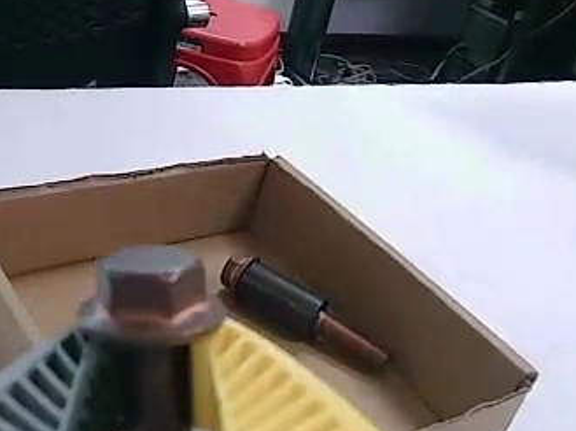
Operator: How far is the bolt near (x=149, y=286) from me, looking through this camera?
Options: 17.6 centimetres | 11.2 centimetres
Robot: 11.2 centimetres
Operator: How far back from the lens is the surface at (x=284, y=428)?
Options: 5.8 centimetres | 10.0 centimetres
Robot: 10.0 centimetres
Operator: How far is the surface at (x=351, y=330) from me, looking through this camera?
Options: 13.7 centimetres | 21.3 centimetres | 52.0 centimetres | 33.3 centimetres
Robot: 33.3 centimetres
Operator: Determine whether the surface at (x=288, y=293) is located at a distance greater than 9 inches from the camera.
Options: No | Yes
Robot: Yes
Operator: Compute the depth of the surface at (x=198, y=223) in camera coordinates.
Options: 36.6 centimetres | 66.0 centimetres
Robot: 36.6 centimetres
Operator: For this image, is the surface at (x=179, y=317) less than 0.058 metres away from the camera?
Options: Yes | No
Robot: No
